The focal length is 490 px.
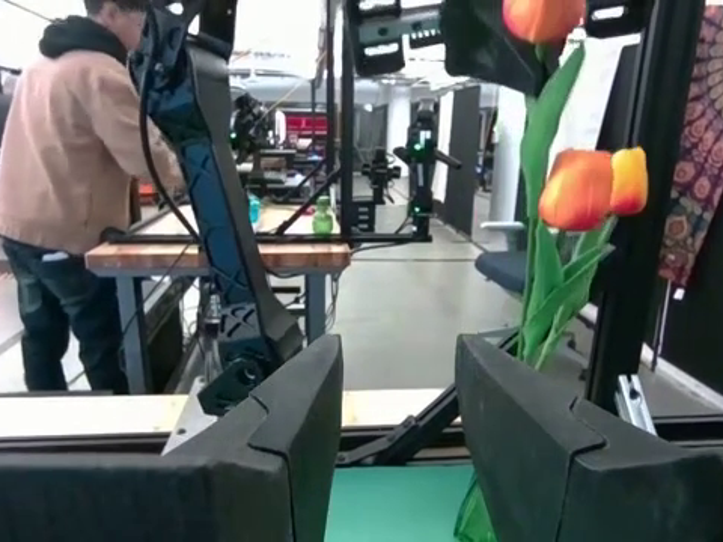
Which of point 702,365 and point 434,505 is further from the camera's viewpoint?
point 702,365

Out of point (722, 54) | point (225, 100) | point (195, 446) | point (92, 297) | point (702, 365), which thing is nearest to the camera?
point (195, 446)

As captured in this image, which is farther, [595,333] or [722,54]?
[722,54]

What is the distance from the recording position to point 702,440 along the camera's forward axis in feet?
1.734

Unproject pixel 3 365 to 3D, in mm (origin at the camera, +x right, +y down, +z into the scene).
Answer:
(-1905, 502, 2560)

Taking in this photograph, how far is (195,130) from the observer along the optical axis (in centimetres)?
40.6

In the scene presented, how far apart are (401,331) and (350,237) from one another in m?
1.475

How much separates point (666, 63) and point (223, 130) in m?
0.370

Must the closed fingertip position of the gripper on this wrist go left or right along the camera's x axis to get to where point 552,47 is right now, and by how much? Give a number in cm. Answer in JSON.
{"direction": "right", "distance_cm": 8.6}

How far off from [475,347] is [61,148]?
61.23 inches

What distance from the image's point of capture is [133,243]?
151.7 centimetres

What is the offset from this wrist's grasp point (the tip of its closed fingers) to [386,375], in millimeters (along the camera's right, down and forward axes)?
(115, 509, 2352)

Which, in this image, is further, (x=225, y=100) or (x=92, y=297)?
(x=92, y=297)

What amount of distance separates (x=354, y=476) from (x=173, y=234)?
1349 millimetres

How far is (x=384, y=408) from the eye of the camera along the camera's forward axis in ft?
1.940

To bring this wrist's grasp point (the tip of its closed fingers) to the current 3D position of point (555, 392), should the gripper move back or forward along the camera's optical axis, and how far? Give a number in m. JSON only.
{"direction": "back", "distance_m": 0.034}

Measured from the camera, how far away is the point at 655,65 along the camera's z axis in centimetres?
39.2

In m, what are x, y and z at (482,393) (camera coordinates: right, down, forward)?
(0.022, 0.022, 0.087)

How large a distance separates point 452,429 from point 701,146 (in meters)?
2.361

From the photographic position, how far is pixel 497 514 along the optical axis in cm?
8.2

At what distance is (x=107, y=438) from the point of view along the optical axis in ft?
1.673

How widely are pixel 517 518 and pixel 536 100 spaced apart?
22.0 cm

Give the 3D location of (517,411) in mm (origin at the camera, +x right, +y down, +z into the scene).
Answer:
(24, 21, 73)

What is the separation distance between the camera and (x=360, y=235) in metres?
1.608

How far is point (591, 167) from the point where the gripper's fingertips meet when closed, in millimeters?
200

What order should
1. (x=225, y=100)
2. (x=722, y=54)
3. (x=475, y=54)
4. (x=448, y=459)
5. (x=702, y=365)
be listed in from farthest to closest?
(x=702, y=365) > (x=722, y=54) > (x=448, y=459) > (x=225, y=100) > (x=475, y=54)

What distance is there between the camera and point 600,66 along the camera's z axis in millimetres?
2917
